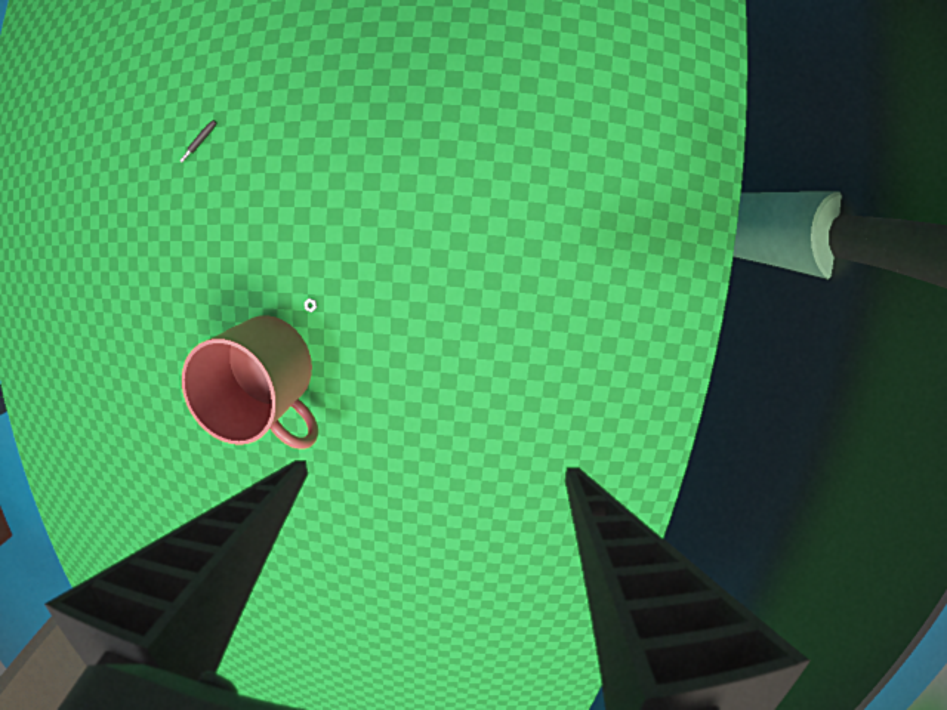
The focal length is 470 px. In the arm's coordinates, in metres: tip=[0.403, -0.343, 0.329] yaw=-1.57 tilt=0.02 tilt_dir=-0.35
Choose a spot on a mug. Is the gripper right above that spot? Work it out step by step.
Mug: pixel (243, 388)
Spot straight below the gripper: (469, 293)
Offset right in the picture ≈ -0.221 m
Offset up in the picture ≈ -0.086 m
Picture right, in the arm's axes = (cos(yaw), sin(yaw)) = (cos(-1.57), sin(-1.57)) = (0.001, -1.000)
Picture up, in the arm's axes = (-sin(yaw), cos(yaw)) = (1.000, 0.001)
Move = offset right × picture right + offset up × picture up = -0.221 × (0.001, -1.000) + (-0.086) × (1.000, 0.001) = (-0.086, 0.221) m
New position = tip + move = (0.403, -0.343) + (-0.086, 0.221) = (0.317, -0.122) m
Length of the move = √((-0.086)² + 0.221²) = 0.237 m
Lined up (within 0.02 m)? 0.237 ≥ 0.02, so no
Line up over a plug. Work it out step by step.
Plug: pixel (200, 139)
Spot straight below the gripper: (469, 293)
Offset right in the picture ≈ -0.243 m
Offset up in the picture ≈ 0.153 m
Picture right, in the arm's axes = (cos(yaw), sin(yaw)) = (cos(-1.57), sin(-1.57)) = (0.001, -1.000)
Picture up, in the arm's axes = (-sin(yaw), cos(yaw)) = (1.000, 0.001)
Move = offset right × picture right + offset up × picture up = -0.243 × (0.001, -1.000) + 0.153 × (1.000, 0.001) = (0.153, 0.243) m
New position = tip + move = (0.403, -0.343) + (0.153, 0.243) = (0.556, -0.100) m
Length of the move = √(0.153² + 0.243²) = 0.287 m
Lined up to begin with (within 0.02 m)? 0.287 ≥ 0.02, so no
